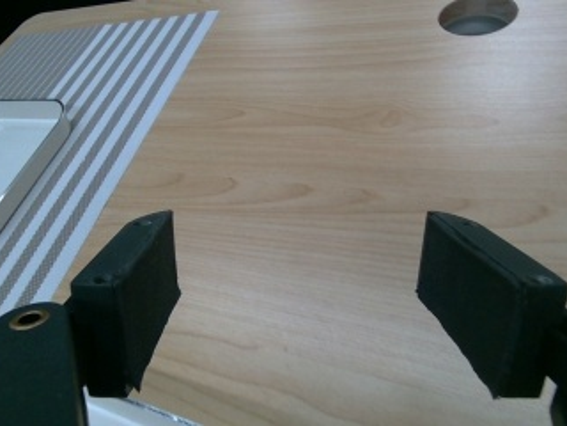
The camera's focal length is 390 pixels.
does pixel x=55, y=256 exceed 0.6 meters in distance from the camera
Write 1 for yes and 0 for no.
0

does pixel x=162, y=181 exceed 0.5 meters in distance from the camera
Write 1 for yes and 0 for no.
0

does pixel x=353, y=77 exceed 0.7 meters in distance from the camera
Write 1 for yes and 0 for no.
0

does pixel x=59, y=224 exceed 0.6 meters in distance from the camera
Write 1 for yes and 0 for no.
0

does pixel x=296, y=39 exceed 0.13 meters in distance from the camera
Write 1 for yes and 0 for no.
1

